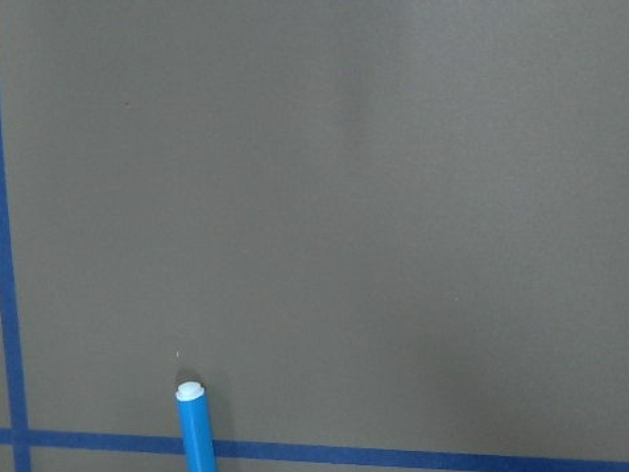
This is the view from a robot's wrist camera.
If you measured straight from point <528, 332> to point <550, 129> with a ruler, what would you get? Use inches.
4.0 inches

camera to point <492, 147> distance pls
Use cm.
29.6 centimetres

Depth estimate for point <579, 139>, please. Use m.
0.291 metres

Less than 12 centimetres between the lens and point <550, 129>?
No

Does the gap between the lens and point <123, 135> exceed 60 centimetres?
No

